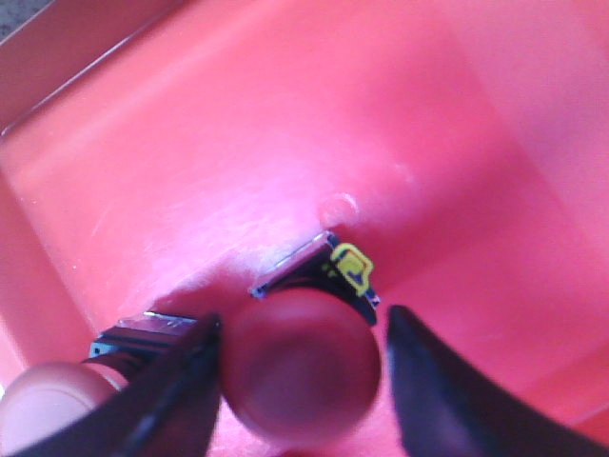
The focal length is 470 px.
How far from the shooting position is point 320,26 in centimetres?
18.0

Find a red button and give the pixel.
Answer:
(303, 366)

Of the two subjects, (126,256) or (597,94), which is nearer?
(597,94)

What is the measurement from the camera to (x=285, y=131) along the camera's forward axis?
182 millimetres

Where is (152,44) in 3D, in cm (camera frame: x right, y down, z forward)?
(-5.9, -6.9, 18.8)

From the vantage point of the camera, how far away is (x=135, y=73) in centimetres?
19.0

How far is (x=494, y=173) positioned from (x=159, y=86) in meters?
0.13

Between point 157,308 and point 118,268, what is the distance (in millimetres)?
23

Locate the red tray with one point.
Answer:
(115, 125)

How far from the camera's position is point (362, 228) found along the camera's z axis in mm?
178

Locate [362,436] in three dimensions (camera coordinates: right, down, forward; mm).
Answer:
(23, 82, 177)

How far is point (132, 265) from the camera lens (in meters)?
0.19

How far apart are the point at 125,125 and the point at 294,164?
0.07 meters

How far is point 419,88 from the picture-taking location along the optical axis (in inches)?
6.87

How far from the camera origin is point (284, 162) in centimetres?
18.2

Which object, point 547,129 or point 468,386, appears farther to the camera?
point 547,129

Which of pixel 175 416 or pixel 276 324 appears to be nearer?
pixel 175 416

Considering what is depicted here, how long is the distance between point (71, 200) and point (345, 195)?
4.47 inches

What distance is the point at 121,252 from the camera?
19.3 cm
